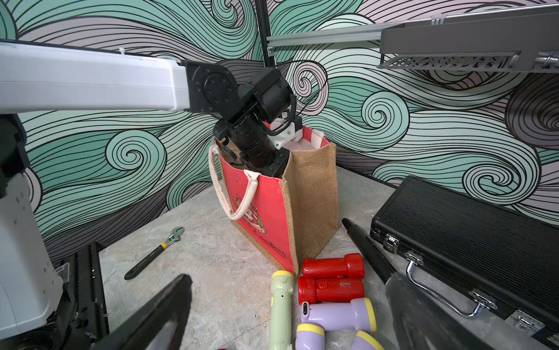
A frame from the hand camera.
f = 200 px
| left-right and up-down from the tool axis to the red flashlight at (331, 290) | Right: 0.086 m and down: 0.259 m |
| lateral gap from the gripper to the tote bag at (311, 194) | Right: 0.055 m |
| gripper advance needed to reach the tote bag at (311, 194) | 0.290 m |
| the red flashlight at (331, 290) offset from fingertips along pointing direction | 0.175 m |
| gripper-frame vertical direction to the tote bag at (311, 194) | Down |
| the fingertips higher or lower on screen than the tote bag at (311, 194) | Lower |
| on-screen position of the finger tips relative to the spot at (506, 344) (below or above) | Above |
